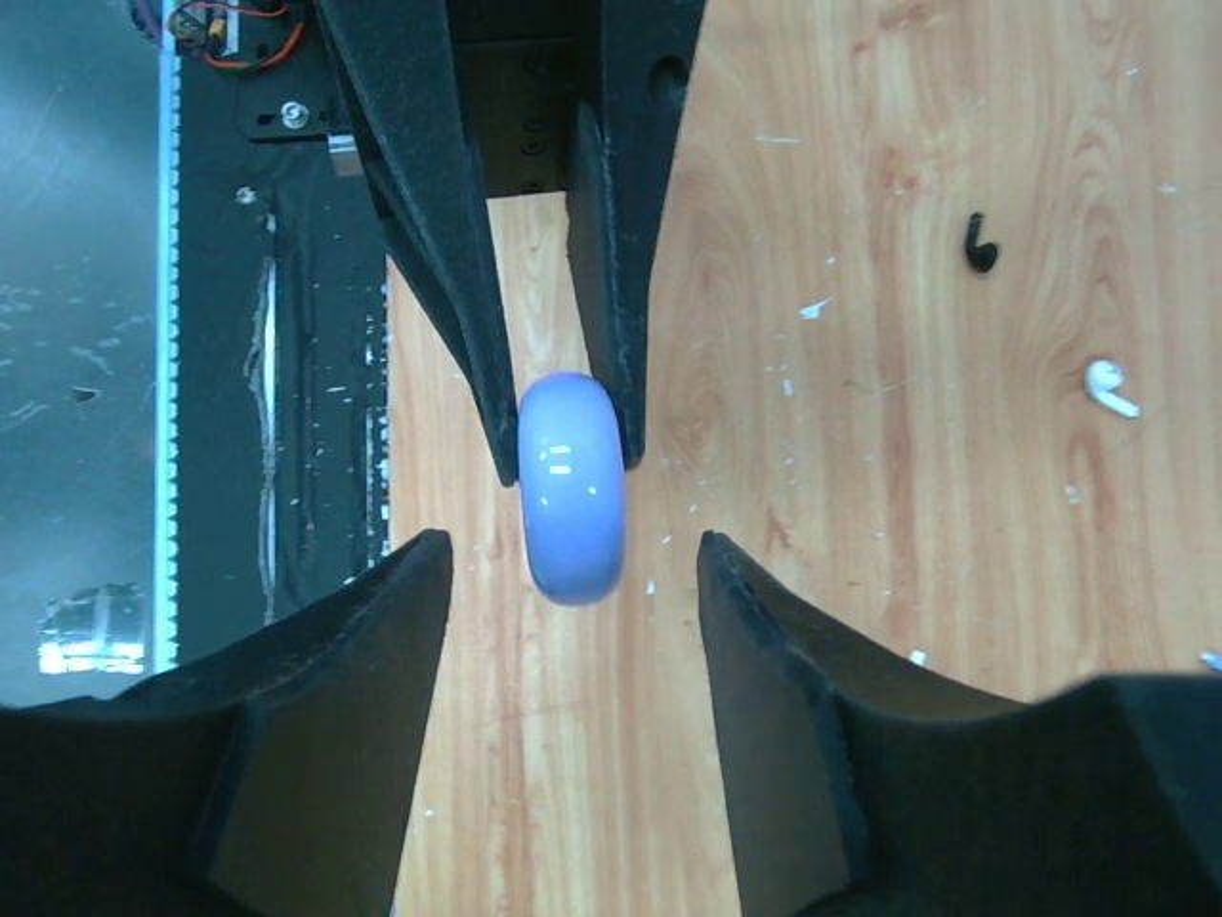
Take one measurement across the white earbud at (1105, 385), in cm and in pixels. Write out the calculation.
True size ≈ 3.0 cm
Endpoints: (1094, 362), (1121, 415)
Size in the image = sqrt((1121 - 1094)^2 + (415 - 362)^2) = 59 px
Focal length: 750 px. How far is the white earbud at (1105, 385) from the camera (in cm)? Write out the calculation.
Distance = focal length * true size / size in the image = 750 * 3.0 / 59 = 38.1 cm
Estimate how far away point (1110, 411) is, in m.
0.37
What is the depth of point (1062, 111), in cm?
38.4
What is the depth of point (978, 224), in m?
0.38
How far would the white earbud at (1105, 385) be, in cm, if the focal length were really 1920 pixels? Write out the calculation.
Distance = focal length * true size / size in the image = 1920 * 3.0 / 59 = 97.6 cm
